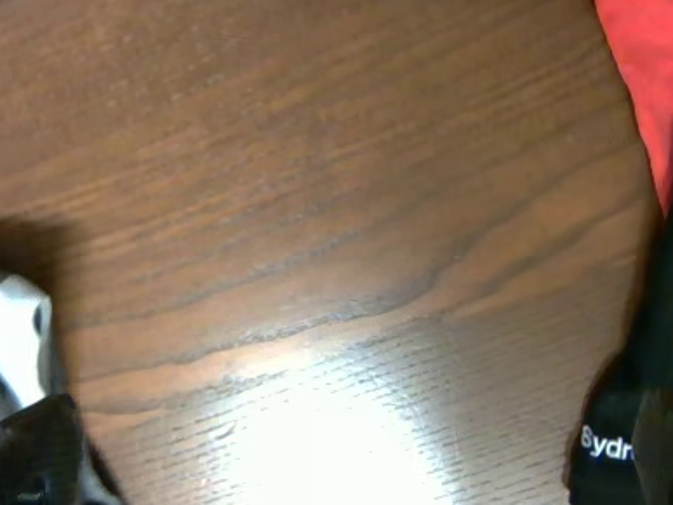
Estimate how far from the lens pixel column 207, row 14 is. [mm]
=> About 237mm from the camera.
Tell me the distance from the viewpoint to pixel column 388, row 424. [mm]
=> Estimated at 265mm.
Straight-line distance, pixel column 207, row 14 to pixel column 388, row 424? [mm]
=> Best guess: 199mm.
